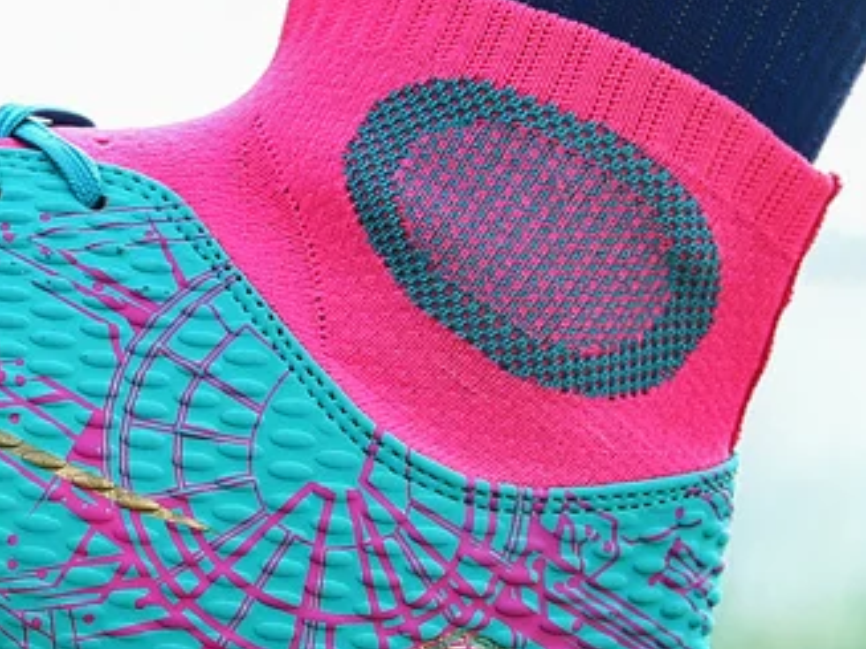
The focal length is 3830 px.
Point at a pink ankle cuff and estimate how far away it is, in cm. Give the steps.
Position in the image: (372, 308)
Endpoints: (260, 80), (758, 372)
Apparent size = sqrt((758 - 260)^2 + (372 - 80)^2) = 577 px
Actual size: about 9.0 cm
Depth = focal length * actual size / apparent size = 3830 * 9.0 / 577 = 59.7 cm
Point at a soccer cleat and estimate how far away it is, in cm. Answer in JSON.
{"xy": [48, 406], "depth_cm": 58.8}
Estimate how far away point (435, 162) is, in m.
0.593
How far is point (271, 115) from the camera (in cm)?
61.0
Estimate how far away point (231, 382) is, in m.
0.592
